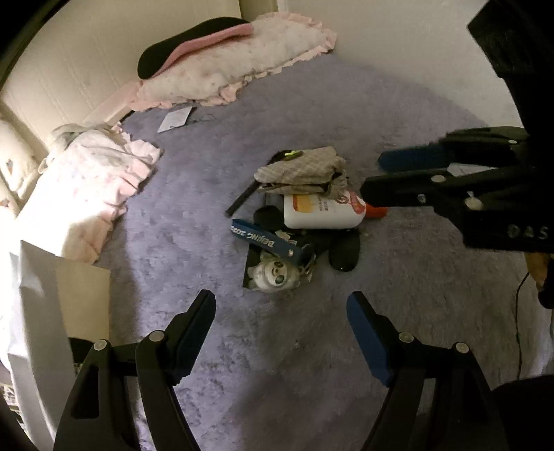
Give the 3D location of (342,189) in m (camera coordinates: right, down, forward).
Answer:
(0.074, -0.055, 0.243)

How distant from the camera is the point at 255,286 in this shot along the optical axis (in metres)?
0.229

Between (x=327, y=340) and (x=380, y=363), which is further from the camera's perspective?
(x=327, y=340)

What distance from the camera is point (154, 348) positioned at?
64 millimetres

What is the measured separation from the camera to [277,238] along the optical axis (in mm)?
229

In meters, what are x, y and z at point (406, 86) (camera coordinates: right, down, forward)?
(0.378, -0.445, 0.438)

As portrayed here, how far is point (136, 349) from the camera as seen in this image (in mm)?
62

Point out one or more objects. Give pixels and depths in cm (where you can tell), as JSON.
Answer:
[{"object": "white bottle", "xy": [319, 212], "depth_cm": 23.5}, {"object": "small toy", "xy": [274, 276], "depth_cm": 21.0}, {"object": "folded cloth", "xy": [301, 168], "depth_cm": 22.0}, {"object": "blue lanyard", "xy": [267, 241], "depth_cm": 23.3}, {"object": "purple bed", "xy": [398, 312], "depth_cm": 20.2}, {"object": "white box", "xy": [38, 312]}]

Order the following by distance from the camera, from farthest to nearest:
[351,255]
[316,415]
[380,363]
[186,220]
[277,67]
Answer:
[277,67] → [186,220] → [351,255] → [316,415] → [380,363]

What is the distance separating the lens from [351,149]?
0.314 meters

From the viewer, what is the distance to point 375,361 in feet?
0.222

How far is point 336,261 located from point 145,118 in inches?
22.80

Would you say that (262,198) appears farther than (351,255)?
Yes

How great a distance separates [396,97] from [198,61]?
51.6 centimetres

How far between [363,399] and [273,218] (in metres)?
0.234

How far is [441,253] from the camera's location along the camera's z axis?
225 mm

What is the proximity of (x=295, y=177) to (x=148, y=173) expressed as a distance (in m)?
0.257

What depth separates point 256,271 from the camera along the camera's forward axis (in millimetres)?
222
